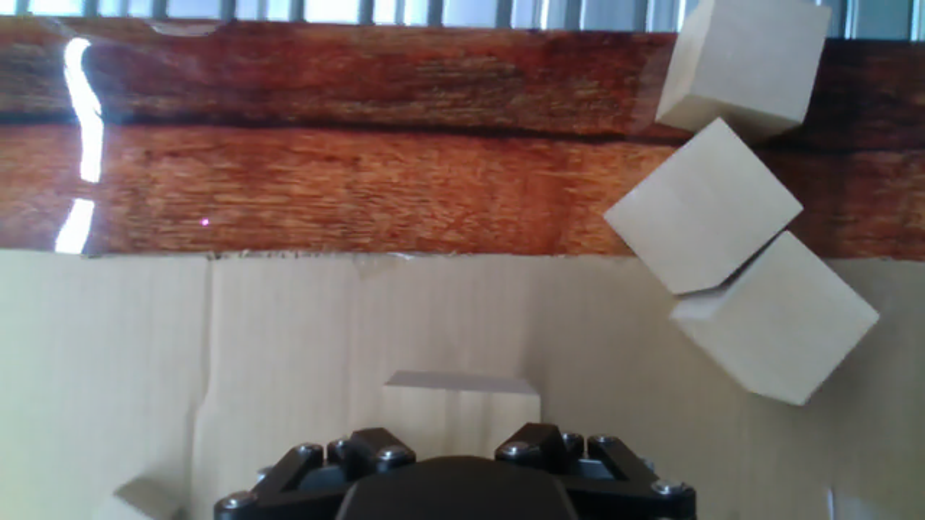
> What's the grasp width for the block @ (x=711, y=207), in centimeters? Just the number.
7.9
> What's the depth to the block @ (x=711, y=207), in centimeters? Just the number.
32.0
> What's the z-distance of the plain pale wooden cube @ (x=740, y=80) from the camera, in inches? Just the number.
12.7
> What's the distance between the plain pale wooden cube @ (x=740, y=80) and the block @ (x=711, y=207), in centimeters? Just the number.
6.5
